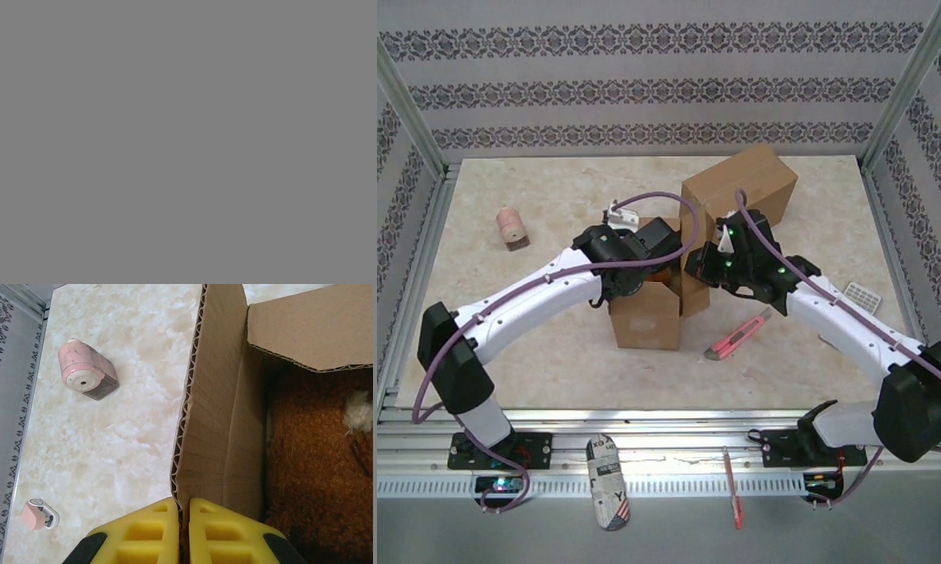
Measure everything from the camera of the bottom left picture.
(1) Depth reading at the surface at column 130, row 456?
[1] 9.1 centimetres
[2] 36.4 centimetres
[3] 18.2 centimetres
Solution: 2
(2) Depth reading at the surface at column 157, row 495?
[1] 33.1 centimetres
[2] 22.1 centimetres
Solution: 1
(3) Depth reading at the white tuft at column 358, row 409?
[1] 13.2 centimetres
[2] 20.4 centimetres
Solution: 2
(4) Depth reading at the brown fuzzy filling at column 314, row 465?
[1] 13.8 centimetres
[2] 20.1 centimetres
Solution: 2
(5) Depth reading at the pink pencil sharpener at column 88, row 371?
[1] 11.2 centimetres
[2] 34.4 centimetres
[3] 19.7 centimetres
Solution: 2
